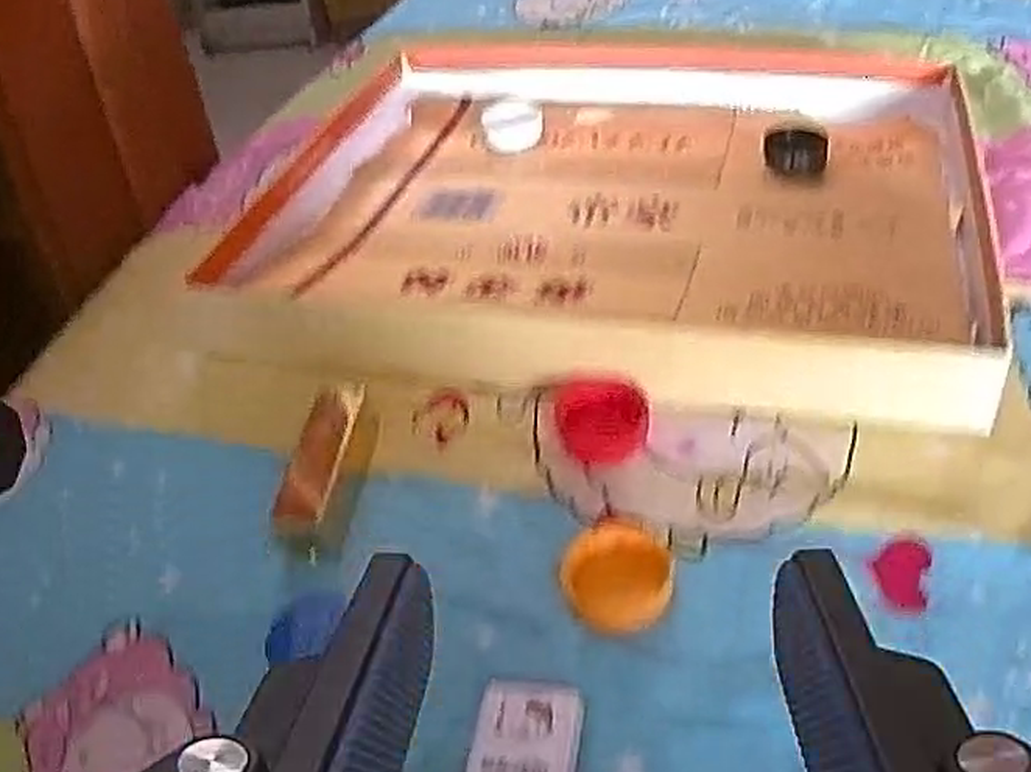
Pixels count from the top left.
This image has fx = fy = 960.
Seen from the camera, the offset of the white cap located at x=513, y=126 from the black cap located at x=796, y=150 is 133 mm left, 19 mm up and 43 mm forward.
Since the wooden block located at x=326, y=466 won't move, the white cap located at x=513, y=126 must go to the left in the image to meet it.
Relative to the black cap located at x=796, y=150, the orange cap located at x=617, y=575 is on the left in the image.
compared to the shallow cardboard tray located at x=622, y=364, the wooden block located at x=326, y=466 is more to the left in this shot.
the orange cap located at x=617, y=575 is the destination; in depth from the camera, the white cap located at x=513, y=126 goes closer
The way the wooden block located at x=326, y=466 must go, vertically in the frame, to land at the white cap located at x=513, y=126 is up.
In distance from the camera, the white cap located at x=513, y=126 compared with the shallow cardboard tray located at x=622, y=364 is farther.
